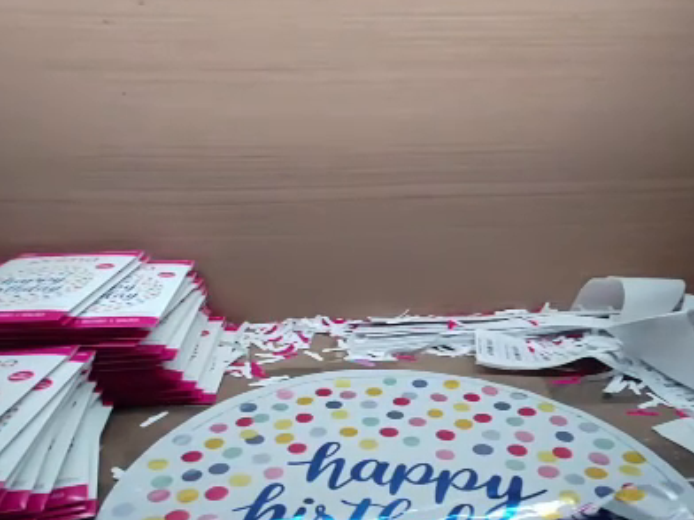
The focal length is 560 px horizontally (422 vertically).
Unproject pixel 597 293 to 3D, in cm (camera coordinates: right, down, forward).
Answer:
(30.9, 5.7, 69.1)

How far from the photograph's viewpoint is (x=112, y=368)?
0.481 metres

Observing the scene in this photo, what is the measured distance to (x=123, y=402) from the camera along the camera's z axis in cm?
50.2

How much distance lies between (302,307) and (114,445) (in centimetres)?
32.3

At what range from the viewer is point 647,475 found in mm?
393

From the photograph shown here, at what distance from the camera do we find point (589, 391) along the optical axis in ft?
1.757

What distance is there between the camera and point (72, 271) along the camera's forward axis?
0.560 m

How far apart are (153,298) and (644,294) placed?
512 mm

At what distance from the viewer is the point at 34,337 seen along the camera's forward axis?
0.459 meters

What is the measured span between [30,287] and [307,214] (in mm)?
294

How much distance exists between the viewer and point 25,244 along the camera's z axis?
0.673 metres

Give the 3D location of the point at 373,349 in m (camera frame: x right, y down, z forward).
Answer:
(0.030, 0.135, 0.623)

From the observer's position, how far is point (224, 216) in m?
0.658

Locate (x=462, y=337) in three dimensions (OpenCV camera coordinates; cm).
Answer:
(13.4, 11.8, 63.4)

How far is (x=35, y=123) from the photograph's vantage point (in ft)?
2.043
